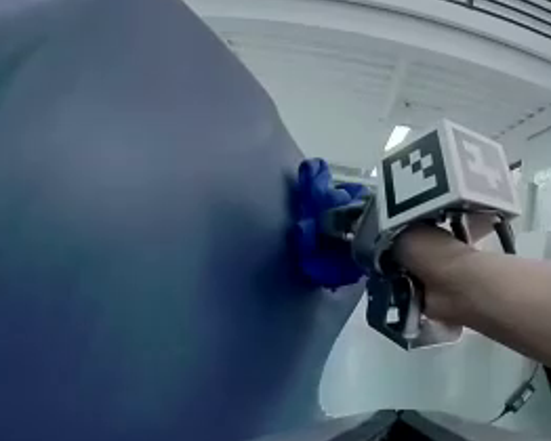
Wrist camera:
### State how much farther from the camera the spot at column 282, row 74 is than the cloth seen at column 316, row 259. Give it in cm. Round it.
The gap is 360 cm.

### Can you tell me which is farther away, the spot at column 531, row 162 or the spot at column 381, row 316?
I think the spot at column 531, row 162.

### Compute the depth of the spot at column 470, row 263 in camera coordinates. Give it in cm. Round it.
I'd estimate 17 cm.

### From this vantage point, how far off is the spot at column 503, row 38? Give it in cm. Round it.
205 cm or so.

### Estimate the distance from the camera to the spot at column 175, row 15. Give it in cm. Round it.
Looks like 22 cm.

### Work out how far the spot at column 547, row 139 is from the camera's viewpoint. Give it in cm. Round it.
I'd say 271 cm.

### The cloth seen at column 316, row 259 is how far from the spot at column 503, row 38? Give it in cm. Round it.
About 297 cm, straight-line.

